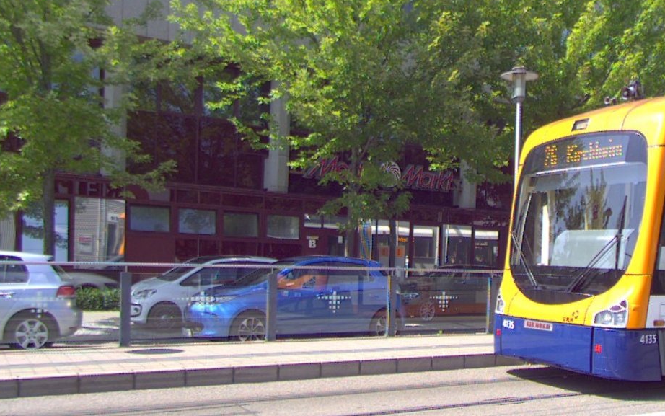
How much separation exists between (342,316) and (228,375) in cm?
543

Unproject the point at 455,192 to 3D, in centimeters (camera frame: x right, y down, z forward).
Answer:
(462, -53, 2642)

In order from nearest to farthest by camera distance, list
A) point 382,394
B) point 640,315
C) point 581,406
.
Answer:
point 581,406
point 382,394
point 640,315

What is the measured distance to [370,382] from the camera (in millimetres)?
7283

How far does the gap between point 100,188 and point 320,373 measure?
12.8 metres

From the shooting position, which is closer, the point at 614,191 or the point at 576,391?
the point at 576,391

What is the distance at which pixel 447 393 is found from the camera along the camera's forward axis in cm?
667

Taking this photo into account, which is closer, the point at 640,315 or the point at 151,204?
the point at 640,315

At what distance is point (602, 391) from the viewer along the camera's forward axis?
6.92 m

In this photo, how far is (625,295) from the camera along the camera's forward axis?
23.6 feet

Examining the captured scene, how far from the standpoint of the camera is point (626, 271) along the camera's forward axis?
7333 mm

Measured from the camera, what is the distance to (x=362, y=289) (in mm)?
12619

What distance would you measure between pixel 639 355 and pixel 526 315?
1.60 meters

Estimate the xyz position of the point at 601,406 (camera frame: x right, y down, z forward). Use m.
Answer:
(2.36, 1.67, 5.94)

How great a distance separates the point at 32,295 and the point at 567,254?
7.49 m

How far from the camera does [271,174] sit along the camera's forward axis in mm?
22905

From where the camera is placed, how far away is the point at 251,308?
11.6 m

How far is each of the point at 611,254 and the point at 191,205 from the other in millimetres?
16647

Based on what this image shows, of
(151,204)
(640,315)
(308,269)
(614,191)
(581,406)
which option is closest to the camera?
(581,406)

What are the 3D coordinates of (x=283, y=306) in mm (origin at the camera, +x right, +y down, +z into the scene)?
(-800, 1598, 11888)

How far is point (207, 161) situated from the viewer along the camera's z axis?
2295 cm

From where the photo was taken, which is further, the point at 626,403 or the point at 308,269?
the point at 308,269

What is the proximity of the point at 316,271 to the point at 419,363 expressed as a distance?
168 inches
